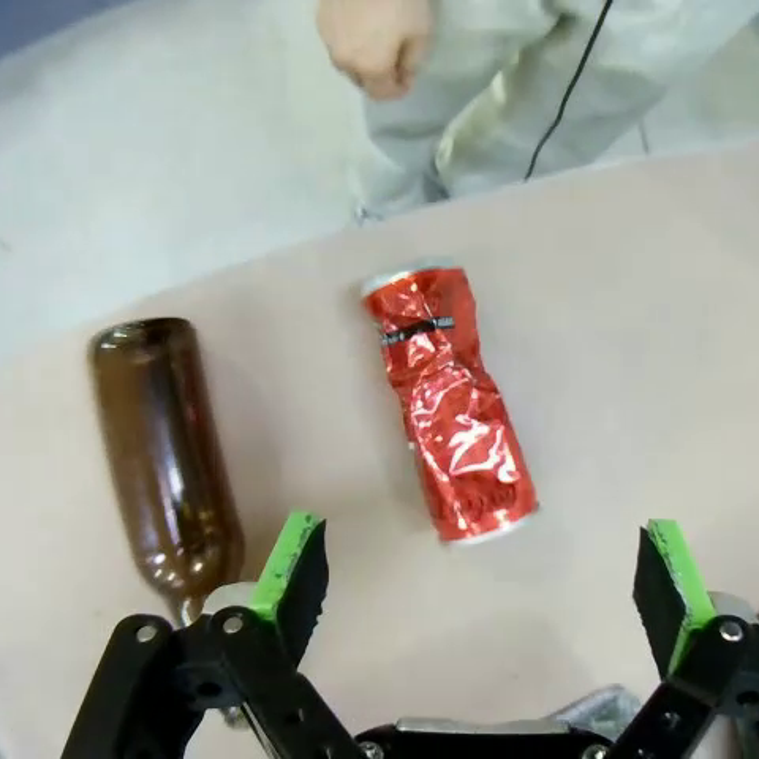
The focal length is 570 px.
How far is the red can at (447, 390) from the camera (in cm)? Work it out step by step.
True size ≈ 11.9 cm
Endpoints: (410, 270), (491, 533)
Apparent size = √((491 − 410)² + (533 − 270)²) = 275 px
Distance = focal length × true size ÷ apparent size = 570 × 11.9 ÷ 275 = 24.7 cm
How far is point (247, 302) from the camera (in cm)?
27.7
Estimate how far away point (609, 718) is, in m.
0.291
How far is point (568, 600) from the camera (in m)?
0.303
